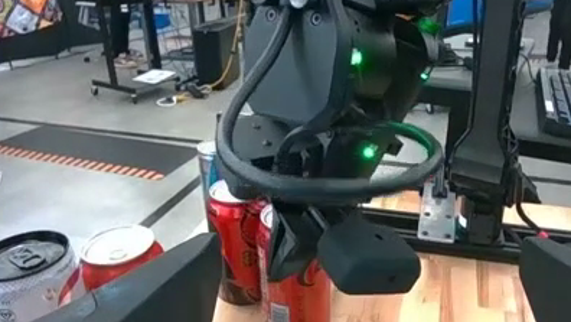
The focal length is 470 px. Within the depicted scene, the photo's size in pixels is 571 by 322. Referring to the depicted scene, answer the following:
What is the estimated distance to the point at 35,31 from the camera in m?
5.544

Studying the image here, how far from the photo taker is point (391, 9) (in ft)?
0.813

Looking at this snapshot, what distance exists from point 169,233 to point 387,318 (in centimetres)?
191.7

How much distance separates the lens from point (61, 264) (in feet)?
1.013

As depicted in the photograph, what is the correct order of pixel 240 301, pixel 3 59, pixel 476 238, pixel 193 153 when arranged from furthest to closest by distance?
pixel 3 59
pixel 193 153
pixel 476 238
pixel 240 301

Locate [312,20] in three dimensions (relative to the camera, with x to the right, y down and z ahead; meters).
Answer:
(0.013, -0.066, 0.223)

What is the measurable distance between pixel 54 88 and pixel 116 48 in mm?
701

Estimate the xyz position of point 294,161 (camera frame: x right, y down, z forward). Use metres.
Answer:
(0.006, 0.000, 0.280)

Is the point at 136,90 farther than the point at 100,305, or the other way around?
the point at 136,90

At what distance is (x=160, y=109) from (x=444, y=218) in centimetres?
366.4

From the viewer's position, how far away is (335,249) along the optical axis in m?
0.273

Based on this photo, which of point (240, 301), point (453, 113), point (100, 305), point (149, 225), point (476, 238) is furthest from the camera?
point (149, 225)

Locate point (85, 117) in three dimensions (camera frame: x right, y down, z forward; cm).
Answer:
(-158.3, -34.3, 390.6)

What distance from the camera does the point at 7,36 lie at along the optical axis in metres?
5.330

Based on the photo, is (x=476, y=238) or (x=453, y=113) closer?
(x=476, y=238)

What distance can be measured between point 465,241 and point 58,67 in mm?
5720

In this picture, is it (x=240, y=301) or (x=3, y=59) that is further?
(x=3, y=59)

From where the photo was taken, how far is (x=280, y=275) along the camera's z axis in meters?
0.361

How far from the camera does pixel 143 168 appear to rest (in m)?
2.978

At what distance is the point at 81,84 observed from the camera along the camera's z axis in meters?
4.827

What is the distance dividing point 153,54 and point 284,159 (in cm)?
465.5

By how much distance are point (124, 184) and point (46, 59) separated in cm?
372.4

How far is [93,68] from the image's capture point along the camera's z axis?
5356 millimetres
